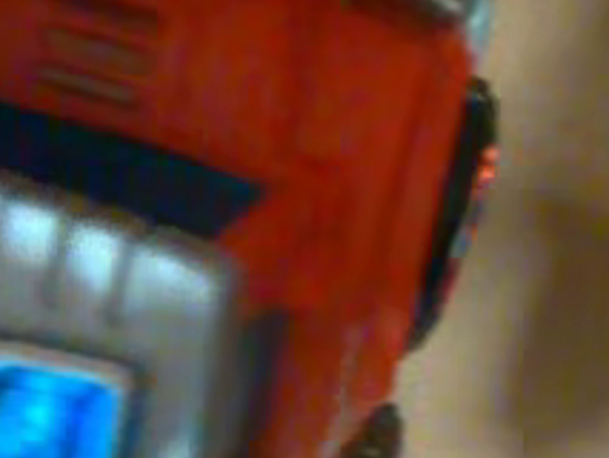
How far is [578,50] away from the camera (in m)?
0.111

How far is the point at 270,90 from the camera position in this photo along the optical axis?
0.077 m

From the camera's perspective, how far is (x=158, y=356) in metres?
0.060

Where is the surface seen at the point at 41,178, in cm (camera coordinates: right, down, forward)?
(-1.7, -0.3, 6.8)

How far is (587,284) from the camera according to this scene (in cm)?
12.0

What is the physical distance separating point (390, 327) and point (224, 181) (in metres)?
0.024

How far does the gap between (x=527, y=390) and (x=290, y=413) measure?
2.33 inches

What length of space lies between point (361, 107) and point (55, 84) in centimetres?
2.3

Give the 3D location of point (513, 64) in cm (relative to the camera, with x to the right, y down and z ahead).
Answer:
(2.6, -2.1, 11.4)

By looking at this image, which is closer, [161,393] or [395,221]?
[161,393]

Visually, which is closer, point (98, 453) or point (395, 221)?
point (98, 453)

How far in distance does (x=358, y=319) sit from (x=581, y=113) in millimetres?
50

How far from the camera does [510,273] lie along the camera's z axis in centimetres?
12.2

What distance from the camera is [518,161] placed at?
0.117m

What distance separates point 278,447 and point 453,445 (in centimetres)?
6.1

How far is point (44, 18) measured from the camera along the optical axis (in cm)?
7.8

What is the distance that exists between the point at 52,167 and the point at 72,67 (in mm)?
11

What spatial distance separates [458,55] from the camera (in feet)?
0.280

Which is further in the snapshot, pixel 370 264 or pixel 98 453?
pixel 370 264

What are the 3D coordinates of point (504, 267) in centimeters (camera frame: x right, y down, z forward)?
(2.7, 0.5, 12.2)

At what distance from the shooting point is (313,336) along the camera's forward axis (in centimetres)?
7.6
